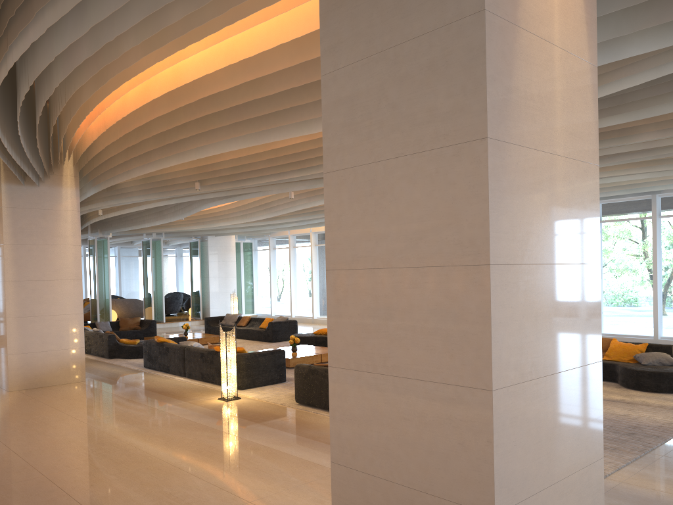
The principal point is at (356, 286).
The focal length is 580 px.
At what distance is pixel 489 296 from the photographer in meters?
2.88

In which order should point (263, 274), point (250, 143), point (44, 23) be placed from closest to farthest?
point (44, 23)
point (250, 143)
point (263, 274)

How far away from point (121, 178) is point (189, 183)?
1.53 m

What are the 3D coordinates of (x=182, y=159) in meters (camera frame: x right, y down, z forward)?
(-2.50, -1.81, 8.35)

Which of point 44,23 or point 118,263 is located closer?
point 44,23

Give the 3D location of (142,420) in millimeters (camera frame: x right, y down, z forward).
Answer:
(-2810, 1760, 7639)

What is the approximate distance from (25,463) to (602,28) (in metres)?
6.63

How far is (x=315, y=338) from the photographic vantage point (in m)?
14.5

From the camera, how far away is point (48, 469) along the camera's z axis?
575 cm

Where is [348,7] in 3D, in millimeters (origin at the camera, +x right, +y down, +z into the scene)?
(-53, -1698, 3554)

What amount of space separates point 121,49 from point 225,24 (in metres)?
0.93

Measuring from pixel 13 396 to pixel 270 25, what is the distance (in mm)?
7621

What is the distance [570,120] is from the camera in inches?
136

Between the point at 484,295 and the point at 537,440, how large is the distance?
0.92 m

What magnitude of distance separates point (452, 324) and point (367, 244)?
2.52 feet

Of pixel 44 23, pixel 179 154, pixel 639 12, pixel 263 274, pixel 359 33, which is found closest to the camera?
pixel 359 33

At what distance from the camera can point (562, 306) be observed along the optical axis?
3384mm

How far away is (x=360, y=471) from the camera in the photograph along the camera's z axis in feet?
11.8

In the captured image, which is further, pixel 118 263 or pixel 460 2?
pixel 118 263

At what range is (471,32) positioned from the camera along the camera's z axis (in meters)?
2.91

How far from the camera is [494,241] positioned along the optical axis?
2.90 metres

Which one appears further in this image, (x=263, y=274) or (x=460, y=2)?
(x=263, y=274)

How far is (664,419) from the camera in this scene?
22.9 ft
